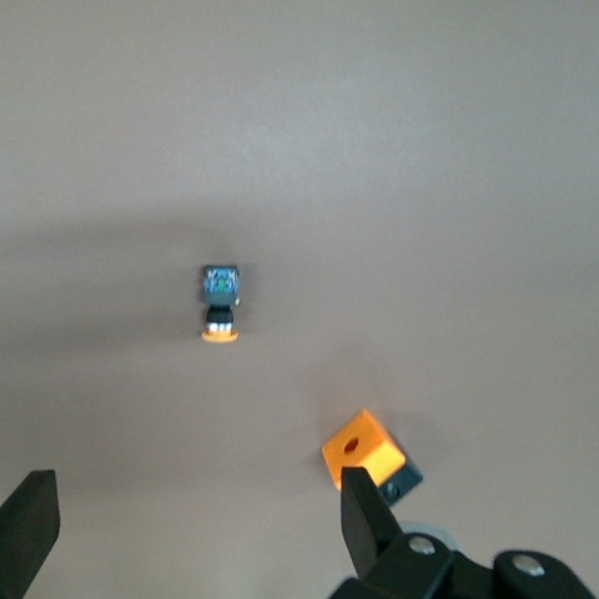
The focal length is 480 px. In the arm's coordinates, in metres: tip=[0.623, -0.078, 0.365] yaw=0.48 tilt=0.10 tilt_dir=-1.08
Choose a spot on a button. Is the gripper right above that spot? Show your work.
Button: at (220, 302)
Going straight down, the gripper lands at: (217, 287)
Error right in the image ≈ 0.003 m
Error up in the image ≈ -0.016 m
Image right, in the arm's axes = (cos(yaw), sin(yaw)) = (cos(0.48), sin(0.48)) = (0.887, 0.462)
Image up, in the arm's axes = (-sin(yaw), cos(yaw)) = (-0.462, 0.887)
Move = error right × image right + error up × image up = 0.003 × (0.887, 0.462) + (-0.016) × (-0.462, 0.887) = (0.010, -0.013) m
Goal = tip + move = (0.623, -0.078) + (0.010, -0.013) = (0.633, -0.091) m
Distance to move = √(0.010² + (-0.013)²) = 0.016 m
Lined up (within 0.02 m)? 0.016 < 0.02, so yes
